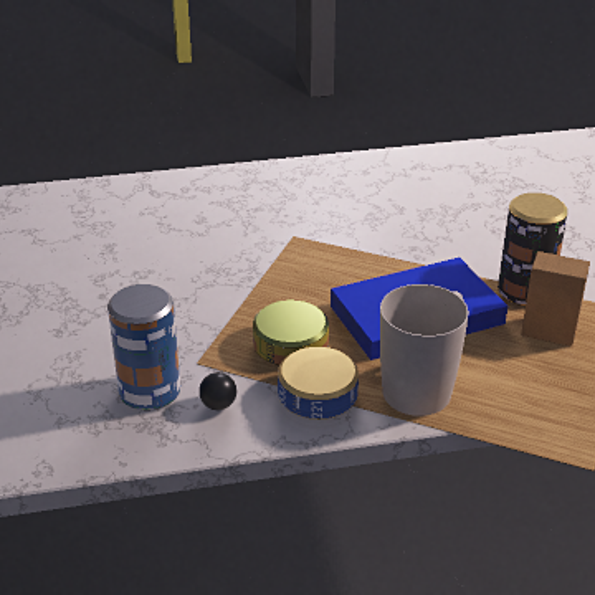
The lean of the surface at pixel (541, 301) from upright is 0 deg.
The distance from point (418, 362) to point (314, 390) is 11.1cm.
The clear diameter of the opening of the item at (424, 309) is 8.6cm.
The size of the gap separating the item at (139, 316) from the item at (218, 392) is 2.5cm.
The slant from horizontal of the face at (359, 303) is 0 deg.
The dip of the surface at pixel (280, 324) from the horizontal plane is 0 deg.
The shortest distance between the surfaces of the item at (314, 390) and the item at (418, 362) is 2.3cm.
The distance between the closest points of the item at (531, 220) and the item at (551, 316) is 1.9cm.
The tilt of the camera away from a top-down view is 54 deg.
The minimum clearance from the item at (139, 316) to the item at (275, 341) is 9.5cm.
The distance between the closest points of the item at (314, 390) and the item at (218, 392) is 4.4cm.
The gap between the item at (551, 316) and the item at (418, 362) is 8.4cm.
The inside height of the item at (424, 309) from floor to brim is 10.4cm.
